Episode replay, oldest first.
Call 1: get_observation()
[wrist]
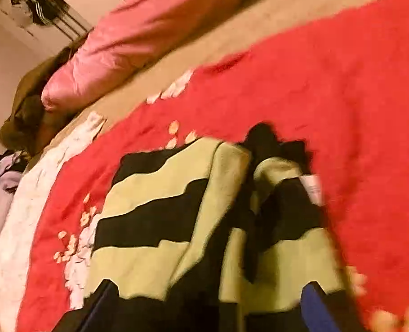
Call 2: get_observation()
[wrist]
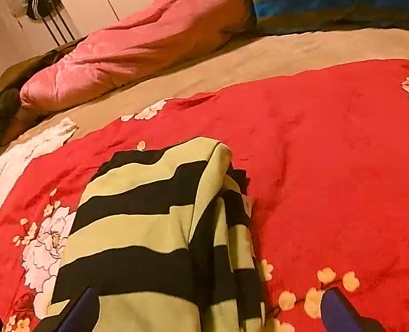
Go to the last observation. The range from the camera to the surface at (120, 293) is 175 mm.
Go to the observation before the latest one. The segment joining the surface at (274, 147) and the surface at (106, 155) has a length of 328 mm.
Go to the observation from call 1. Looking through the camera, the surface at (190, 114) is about 370 mm away.
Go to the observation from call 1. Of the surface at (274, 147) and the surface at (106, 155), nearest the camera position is the surface at (274, 147).
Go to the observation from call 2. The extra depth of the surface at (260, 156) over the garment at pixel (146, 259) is 136 mm.
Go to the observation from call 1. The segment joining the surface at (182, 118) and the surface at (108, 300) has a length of 305 mm.
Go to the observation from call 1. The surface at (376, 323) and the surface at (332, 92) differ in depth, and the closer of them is the surface at (376, 323).
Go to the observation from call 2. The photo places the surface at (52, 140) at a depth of 708 mm.
